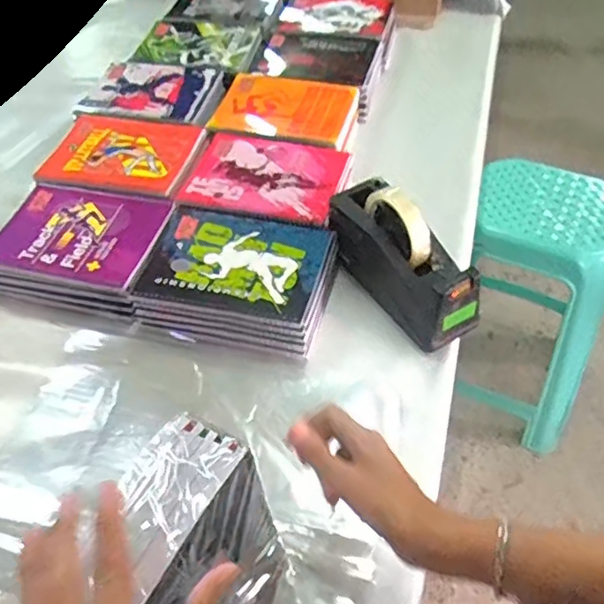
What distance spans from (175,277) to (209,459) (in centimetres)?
32.2

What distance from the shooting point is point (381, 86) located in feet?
3.094

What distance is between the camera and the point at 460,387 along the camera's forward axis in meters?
1.363

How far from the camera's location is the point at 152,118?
2.782 feet

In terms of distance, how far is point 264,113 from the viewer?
85.7cm

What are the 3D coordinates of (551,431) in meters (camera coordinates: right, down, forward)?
(0.548, 0.284, 1.306)

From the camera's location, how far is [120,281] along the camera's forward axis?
0.661m

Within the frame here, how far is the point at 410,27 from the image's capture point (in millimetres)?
1037

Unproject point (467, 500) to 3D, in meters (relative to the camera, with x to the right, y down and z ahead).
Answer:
(0.367, 0.439, 1.317)

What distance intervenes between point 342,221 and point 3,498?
1.451 feet

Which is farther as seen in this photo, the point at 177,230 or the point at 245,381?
the point at 177,230

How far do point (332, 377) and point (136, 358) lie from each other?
0.215 metres

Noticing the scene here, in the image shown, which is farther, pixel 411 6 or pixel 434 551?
pixel 411 6

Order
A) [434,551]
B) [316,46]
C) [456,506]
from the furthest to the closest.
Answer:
[456,506], [316,46], [434,551]

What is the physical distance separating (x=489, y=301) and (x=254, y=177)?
1024 mm

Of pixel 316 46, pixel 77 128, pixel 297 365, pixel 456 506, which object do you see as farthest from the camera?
pixel 456 506

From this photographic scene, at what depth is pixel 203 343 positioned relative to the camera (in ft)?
2.149

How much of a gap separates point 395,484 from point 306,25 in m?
0.888

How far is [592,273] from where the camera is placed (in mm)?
1078

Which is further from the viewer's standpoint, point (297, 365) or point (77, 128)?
point (77, 128)

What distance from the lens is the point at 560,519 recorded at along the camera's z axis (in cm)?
128.5

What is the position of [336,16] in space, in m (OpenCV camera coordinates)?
(0.060, -0.490, 1.020)

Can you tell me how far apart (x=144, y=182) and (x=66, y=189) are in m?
0.097
